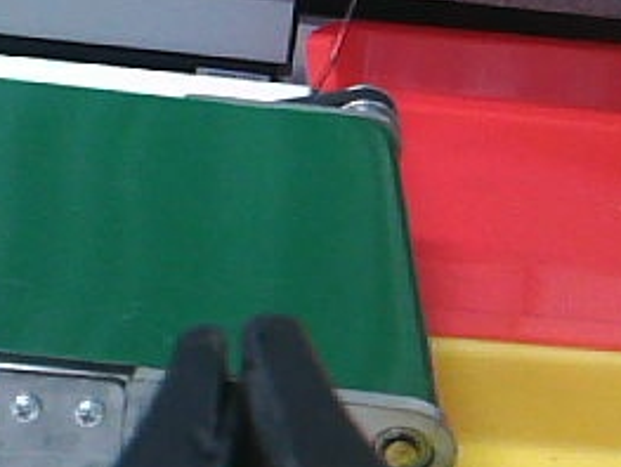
Seen from the camera, the point at (572,416) lies at a depth of 0.389 metres.
Seen from the camera, the point at (145,362) lies at a depth of 0.292 metres.
Seen from the camera, the point at (265,69) lies at a depth of 0.609 metres.
Seen from the camera, the point at (584,20) lies at a depth of 0.587 metres.
Seen from the camera, the point at (147,312) lies at a depth of 0.310 metres.
Seen from the camera, the point at (154,163) lies at a depth of 0.373 metres.
The distance of the point at (154,163) from the point at (501,354) is about 0.126 metres.
